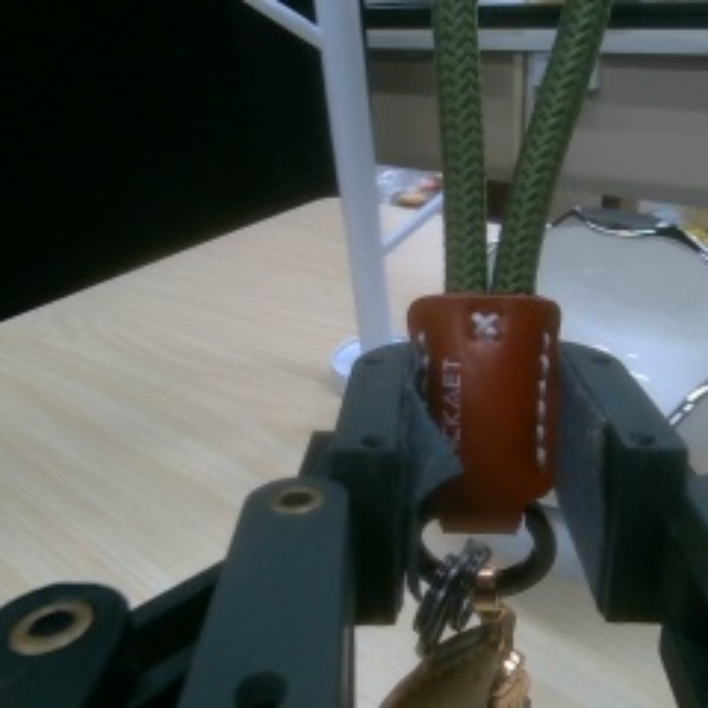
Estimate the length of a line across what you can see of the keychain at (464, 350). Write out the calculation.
Physical span ≈ 1.9 cm
Opposite edges: (414, 346), (558, 359)
Span in pixels = √((558 − 414)² + (359 − 346)²) = 145 px
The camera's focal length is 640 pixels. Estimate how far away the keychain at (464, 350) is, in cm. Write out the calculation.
Depth = focal length × physical span ÷ span in pixels = 640 × 1.9 ÷ 145 = 8.4 cm
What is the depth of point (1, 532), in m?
0.291
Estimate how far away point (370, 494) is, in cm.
6.8
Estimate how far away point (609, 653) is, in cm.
22.3
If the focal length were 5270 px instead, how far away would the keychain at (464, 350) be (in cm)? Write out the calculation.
Depth = focal length × physical span ÷ span in pixels = 5270 × 1.9 ÷ 145 = 69.1 cm
